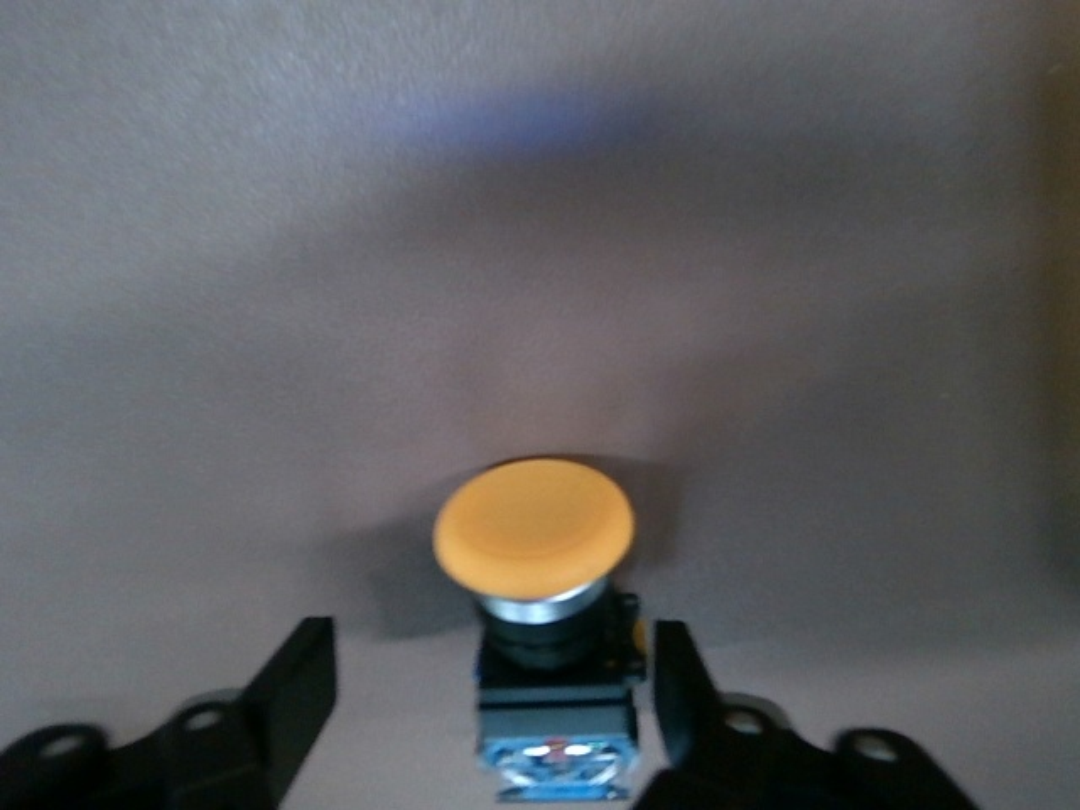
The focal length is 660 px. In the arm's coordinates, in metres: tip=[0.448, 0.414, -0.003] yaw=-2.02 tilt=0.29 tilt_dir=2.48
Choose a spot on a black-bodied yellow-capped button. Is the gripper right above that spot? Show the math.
Black-bodied yellow-capped button: at (535, 540)
Where the gripper would land: (501, 645)
Offset right in the image ≈ 0.010 m
Offset up in the image ≈ 0.045 m
Image right, in the arm's axes = (cos(yaw), sin(yaw)) = (cos(-2.02), sin(-2.02)) = (-0.434, -0.901)
Image up, in the arm's axes = (-sin(yaw), cos(yaw)) = (0.901, -0.434)
Move = offset right × image right + offset up × image up = 0.010 × (-0.434, -0.901) + 0.045 × (0.901, -0.434) = (0.036, -0.029) m
Target = tip + move = (0.448, 0.414) + (0.036, -0.029) = (0.484, 0.385) m
Length of the move = √(0.036² + (-0.029)²) = 0.046 m
Lined up (within 0.02 m)? 0.046 ≥ 0.02, so no
